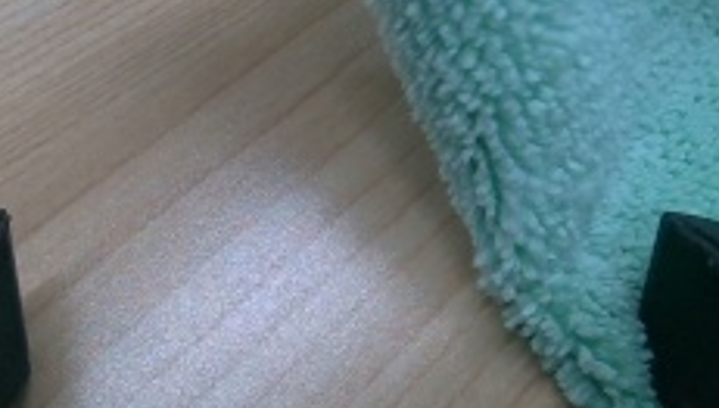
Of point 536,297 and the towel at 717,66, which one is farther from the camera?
towel at 717,66
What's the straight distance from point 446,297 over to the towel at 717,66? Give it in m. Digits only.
0.056
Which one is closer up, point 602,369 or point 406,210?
point 602,369
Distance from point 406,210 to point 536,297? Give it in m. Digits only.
0.027
